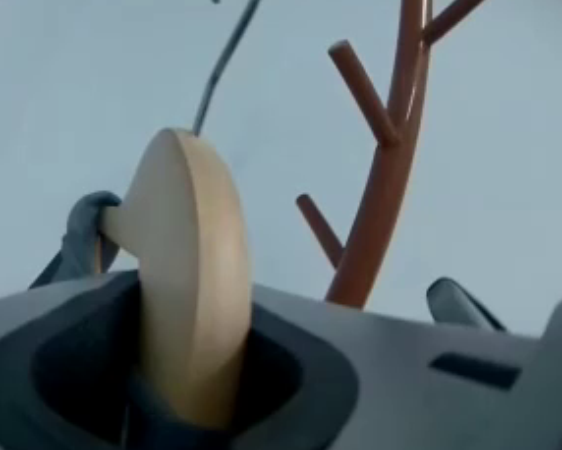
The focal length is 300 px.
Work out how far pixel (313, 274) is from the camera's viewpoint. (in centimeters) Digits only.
64.6
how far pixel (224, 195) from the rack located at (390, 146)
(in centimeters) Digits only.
18.5
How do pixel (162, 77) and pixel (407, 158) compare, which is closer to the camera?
pixel (407, 158)
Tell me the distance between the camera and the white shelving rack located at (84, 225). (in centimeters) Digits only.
not in view
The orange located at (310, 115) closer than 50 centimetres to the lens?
orange not found
